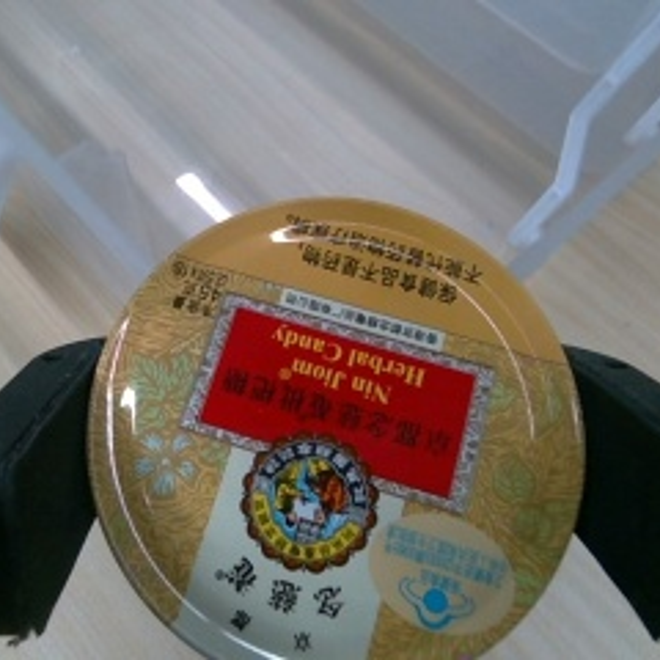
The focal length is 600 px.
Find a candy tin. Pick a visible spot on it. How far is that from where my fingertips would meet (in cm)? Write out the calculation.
Where the fingertips would meet: at (310, 364), depth ≈ 11.2 cm
Candy tin: at (339, 444), depth ≈ 7.7 cm
Forward = object depth - fingertip depth = 7.7 - 11.2 = -3.5 cm
Right of the fingertips ≈ 0.1 cm
Down from the fingertips ≈ 0.8 cm
Total distance = √(forward² + right² + down²) = √((-3.5)² + 0.1² + 0.8²) = 3.6 cm
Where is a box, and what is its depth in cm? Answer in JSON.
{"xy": [171, 111], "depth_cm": 29.2}
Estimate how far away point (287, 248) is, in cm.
8.3
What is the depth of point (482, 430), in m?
0.078
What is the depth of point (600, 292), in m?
0.260
